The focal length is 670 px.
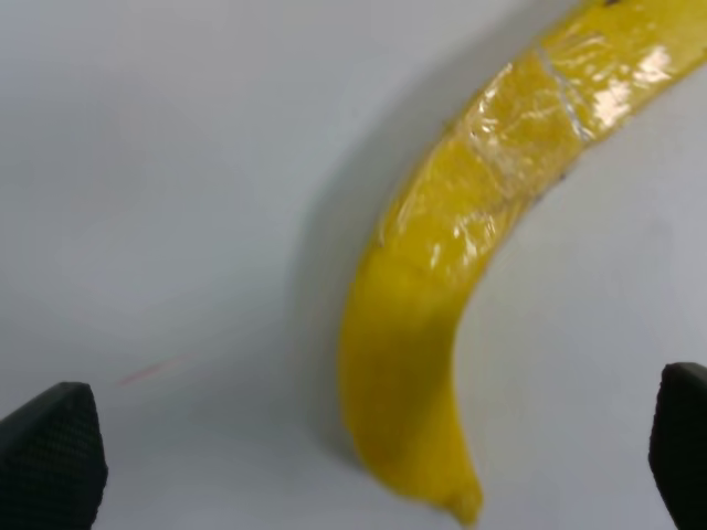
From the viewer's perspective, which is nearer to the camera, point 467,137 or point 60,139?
point 467,137

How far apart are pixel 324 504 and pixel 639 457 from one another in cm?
9.3

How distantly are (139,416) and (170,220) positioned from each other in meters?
0.059

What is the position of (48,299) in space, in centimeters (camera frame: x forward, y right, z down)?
(19.7, -9.0, 1.0)

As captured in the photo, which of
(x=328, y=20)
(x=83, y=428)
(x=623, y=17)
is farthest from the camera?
(x=328, y=20)

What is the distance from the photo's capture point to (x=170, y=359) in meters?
0.198

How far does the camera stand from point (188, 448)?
0.200 meters

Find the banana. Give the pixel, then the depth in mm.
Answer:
[441,321], 175 mm

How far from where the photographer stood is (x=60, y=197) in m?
0.195

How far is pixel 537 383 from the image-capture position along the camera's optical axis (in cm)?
19.6

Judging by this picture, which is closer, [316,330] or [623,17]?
[623,17]

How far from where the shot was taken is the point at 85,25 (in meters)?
0.191

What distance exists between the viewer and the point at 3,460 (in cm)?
9.1

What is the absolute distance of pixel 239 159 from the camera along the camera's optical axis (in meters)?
0.193

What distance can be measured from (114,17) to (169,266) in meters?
0.071

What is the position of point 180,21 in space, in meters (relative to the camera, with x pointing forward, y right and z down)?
(0.190, -0.049, -0.068)

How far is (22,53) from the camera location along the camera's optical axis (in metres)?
0.192

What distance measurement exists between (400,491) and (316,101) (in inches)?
4.34
